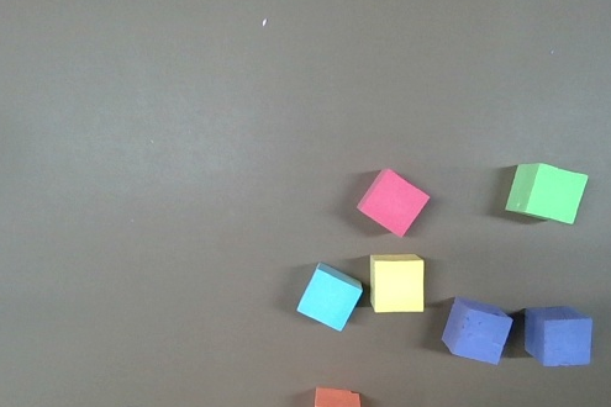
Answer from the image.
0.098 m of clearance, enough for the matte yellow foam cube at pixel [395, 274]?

Yes.

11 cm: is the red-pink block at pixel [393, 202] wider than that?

No.

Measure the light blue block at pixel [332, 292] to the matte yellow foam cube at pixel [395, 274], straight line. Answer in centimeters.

8.0 cm.

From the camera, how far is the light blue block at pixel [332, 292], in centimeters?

58.7 cm.

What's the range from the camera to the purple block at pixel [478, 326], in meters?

0.590 m.

